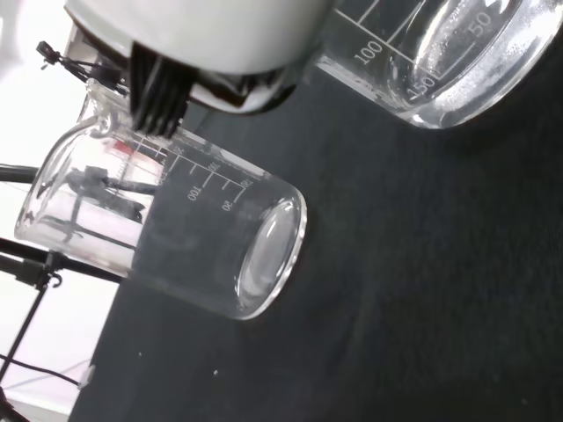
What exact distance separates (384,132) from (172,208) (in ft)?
0.272

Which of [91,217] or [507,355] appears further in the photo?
[91,217]

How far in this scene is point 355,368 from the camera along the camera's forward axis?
147 millimetres

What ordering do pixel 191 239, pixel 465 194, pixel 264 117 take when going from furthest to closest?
pixel 264 117 > pixel 191 239 > pixel 465 194

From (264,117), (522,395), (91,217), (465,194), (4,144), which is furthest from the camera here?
(4,144)

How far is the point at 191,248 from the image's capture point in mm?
212

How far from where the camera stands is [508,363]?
0.105 metres

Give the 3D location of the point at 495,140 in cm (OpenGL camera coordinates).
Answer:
(5.3, 1.8, -13.6)

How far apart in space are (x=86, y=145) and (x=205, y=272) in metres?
0.070

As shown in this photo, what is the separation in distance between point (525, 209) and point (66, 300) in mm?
3024

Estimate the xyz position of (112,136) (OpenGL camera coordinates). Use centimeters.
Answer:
(-5.8, 2.6, -18.3)

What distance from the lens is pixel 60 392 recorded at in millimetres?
2249

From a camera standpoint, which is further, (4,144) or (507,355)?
(4,144)

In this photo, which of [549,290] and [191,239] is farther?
[191,239]

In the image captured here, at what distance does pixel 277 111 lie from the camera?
0.328 m

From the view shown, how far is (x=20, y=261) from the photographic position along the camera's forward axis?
771 millimetres

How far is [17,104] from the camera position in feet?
14.535

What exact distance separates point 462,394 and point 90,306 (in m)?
3.013

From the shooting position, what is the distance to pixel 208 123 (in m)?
0.526

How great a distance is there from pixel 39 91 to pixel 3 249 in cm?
415.7

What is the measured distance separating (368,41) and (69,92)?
15.779 ft

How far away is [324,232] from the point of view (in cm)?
19.9

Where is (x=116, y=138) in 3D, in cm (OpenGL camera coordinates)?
(-5.7, 2.5, -18.4)
